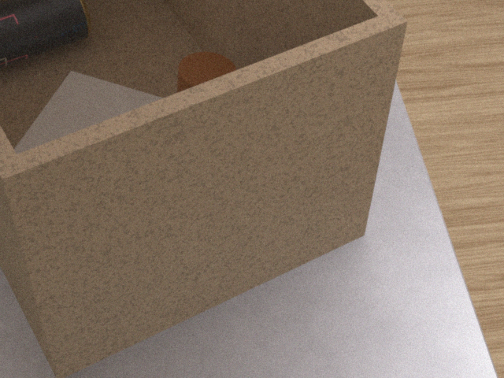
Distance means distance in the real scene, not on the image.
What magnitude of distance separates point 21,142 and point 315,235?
0.263 metres

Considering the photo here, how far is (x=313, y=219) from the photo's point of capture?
0.693m

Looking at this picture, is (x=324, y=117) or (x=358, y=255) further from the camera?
(x=358, y=255)

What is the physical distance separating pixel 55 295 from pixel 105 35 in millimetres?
361

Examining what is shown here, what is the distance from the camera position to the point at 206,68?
0.708 m

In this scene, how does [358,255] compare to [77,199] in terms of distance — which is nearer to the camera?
[77,199]

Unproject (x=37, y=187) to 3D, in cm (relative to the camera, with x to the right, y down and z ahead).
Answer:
(-11.6, -0.1, 51.3)

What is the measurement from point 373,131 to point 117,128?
0.669 ft

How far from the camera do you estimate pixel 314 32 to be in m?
0.668

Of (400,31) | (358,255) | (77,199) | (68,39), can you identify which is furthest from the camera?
(68,39)

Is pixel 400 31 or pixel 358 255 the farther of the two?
pixel 358 255

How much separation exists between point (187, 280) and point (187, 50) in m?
0.288

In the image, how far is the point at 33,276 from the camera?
567 millimetres

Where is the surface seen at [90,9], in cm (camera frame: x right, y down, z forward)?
(-15.5, -17.2, 91.0)

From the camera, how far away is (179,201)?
0.590 metres

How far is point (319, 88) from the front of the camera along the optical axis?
0.584m

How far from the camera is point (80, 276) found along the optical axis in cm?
59.2

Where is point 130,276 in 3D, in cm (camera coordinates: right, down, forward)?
(-7.9, 5.7, 62.0)

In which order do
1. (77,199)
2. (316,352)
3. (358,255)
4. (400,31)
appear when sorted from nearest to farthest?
(77,199), (400,31), (316,352), (358,255)

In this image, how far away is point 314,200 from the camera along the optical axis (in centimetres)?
67.5

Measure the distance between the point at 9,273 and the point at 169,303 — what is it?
116 mm

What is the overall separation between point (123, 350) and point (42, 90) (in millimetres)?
273

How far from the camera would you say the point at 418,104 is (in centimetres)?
171.5
